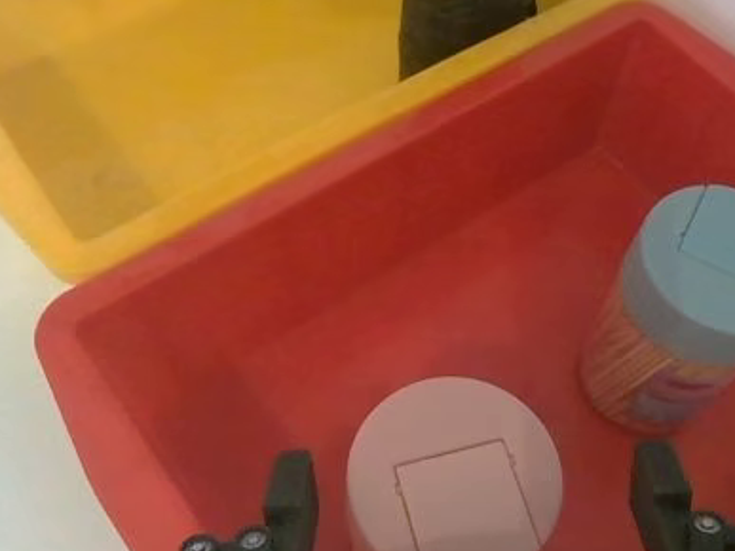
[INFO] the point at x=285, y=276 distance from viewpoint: 9.8 inches
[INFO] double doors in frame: no
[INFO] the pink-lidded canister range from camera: 6.4 inches
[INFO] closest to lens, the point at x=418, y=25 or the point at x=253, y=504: the point at x=253, y=504
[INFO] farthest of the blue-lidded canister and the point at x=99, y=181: the point at x=99, y=181
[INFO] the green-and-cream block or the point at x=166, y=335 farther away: not found
